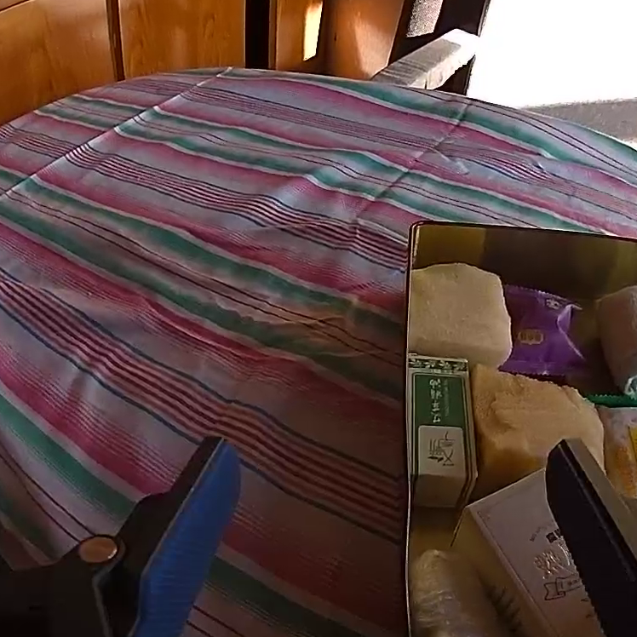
Suppose a toy car drives from the box at (x=439, y=382) straight to the photo's left side. Does it have to cross the middle of the photo?
yes
Of two statements, 'the purple packet at (x=543, y=347) is left of the centre' and 'the purple packet at (x=543, y=347) is right of the centre', which is false, the first or the second?
the first
